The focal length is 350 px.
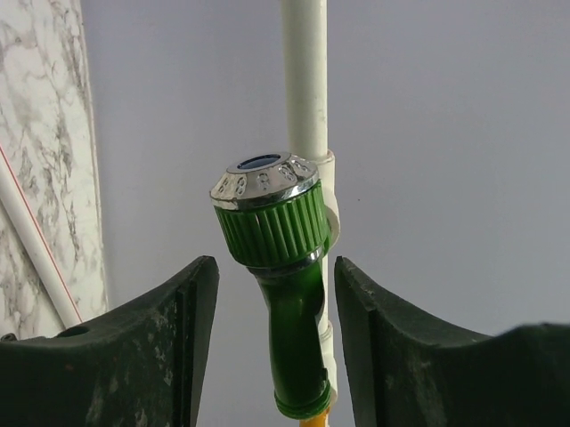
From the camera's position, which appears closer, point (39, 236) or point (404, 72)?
point (39, 236)

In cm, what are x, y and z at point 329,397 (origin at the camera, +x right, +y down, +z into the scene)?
(1.5, 6.5, 12.5)

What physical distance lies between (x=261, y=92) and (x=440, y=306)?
1.727ft

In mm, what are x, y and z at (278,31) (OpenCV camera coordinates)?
(-18, -342, 642)

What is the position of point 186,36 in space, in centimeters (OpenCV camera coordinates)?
(-19.0, -33.6, 64.8)

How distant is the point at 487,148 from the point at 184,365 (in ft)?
2.244

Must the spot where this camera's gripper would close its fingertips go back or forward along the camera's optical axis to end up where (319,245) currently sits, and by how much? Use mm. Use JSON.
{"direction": "back", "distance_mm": 28}

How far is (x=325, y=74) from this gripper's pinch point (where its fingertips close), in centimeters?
11.2

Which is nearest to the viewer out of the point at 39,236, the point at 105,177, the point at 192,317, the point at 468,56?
the point at 192,317

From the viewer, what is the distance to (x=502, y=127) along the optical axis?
0.626 metres

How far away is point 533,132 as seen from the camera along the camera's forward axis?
0.624m

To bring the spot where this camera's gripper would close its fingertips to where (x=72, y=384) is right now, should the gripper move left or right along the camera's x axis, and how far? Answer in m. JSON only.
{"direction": "left", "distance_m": 0.026}

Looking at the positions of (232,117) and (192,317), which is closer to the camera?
(192,317)

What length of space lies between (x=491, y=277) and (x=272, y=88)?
1.771ft

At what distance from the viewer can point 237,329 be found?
2.259 feet

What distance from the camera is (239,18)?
642 millimetres

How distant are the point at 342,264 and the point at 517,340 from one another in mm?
91

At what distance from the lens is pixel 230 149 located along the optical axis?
0.662 m

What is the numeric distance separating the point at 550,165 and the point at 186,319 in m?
0.744

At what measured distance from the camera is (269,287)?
0.122 m

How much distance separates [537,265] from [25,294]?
84.0 cm

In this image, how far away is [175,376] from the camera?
8.6 centimetres

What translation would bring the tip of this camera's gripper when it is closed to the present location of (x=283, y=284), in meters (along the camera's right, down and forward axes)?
(0.004, 0.004, -0.028)

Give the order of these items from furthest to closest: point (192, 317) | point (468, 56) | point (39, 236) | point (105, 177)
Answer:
point (105, 177) → point (468, 56) → point (39, 236) → point (192, 317)

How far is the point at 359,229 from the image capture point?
2.139 ft

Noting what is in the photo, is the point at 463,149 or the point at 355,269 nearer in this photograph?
the point at 355,269

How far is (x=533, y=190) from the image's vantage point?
24.85 inches
